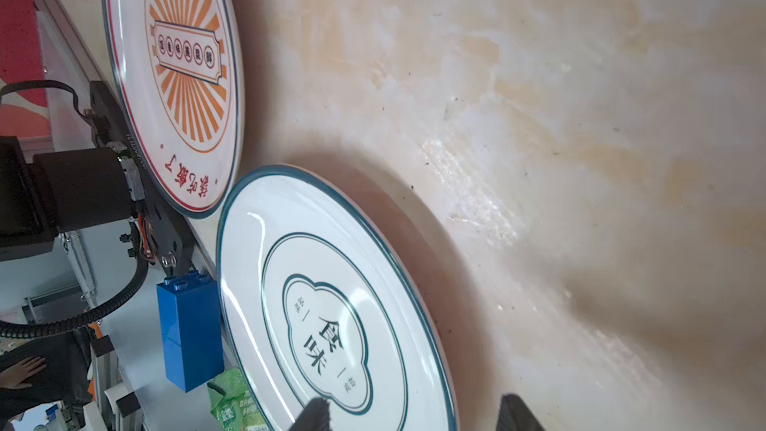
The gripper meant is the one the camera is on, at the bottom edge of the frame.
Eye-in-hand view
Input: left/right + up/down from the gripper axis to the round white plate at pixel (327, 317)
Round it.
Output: 0.04 m left; 0.05 m down
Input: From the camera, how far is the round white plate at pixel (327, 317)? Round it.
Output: 0.19 m
